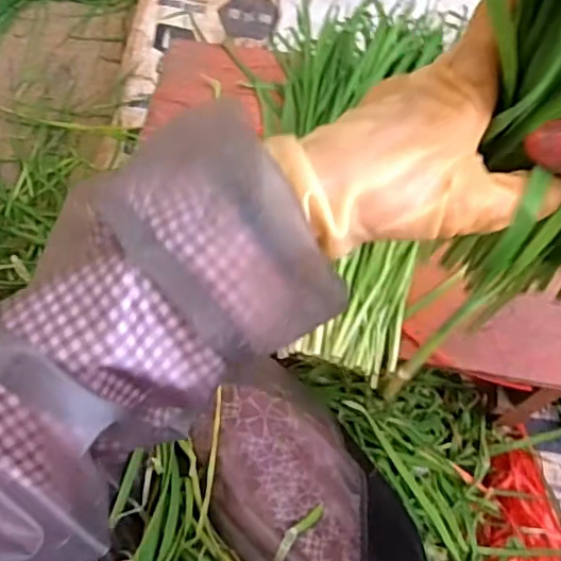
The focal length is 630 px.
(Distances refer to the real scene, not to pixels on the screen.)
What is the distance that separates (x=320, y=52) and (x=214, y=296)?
2.001 ft

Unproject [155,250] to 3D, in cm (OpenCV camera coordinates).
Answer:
(-5.2, -1.3, 25.5)

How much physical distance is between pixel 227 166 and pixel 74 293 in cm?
8.5

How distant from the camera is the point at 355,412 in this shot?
0.766m

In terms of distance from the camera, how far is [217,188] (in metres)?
0.262

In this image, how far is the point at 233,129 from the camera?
0.867 ft

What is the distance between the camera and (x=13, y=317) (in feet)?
0.866

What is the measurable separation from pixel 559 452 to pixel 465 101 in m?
0.843

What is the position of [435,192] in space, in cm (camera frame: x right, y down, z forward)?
(6.5, -3.8, 26.8)

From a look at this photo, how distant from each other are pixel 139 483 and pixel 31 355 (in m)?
0.300

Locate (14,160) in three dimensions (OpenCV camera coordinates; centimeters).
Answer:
(-53.6, -24.2, 121.7)

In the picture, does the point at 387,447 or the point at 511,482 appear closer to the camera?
the point at 387,447

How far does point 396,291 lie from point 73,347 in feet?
1.394

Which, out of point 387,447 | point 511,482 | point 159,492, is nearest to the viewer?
point 159,492

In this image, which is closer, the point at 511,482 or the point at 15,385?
the point at 15,385

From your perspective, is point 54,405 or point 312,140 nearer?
point 54,405

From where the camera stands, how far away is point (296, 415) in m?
0.537

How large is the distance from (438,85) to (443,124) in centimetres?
2.3

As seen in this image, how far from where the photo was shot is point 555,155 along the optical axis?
26.8 centimetres

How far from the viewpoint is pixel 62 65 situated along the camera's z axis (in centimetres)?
131.0

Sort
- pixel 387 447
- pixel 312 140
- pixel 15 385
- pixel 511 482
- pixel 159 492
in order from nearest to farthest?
1. pixel 15 385
2. pixel 312 140
3. pixel 159 492
4. pixel 387 447
5. pixel 511 482

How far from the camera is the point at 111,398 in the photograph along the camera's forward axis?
27.3cm

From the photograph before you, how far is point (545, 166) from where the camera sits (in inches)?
10.80
